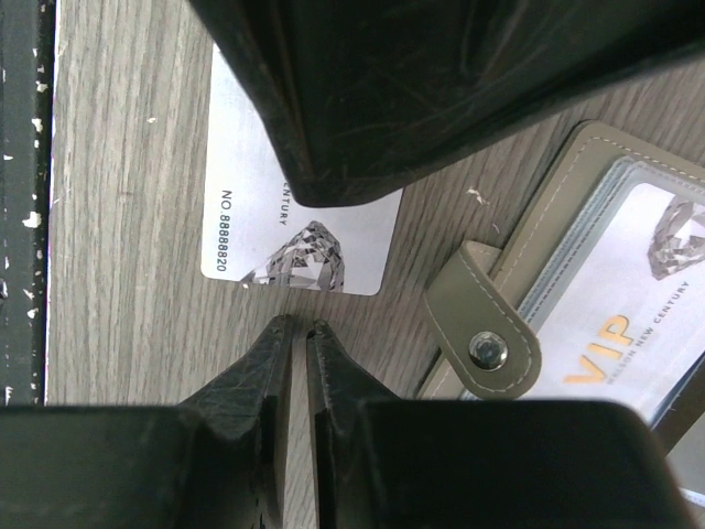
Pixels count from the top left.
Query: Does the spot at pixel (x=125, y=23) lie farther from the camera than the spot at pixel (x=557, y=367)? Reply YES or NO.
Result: NO.
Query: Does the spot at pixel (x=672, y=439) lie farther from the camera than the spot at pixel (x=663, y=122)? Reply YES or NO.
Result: YES.
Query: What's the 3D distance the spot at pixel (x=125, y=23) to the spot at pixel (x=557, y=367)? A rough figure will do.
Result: 154 mm.
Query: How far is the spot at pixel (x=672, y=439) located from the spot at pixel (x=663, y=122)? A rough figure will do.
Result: 108 mm.
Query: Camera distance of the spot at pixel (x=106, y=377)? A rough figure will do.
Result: 149 mm.
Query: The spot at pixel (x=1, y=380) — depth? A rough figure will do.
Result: 145 mm.
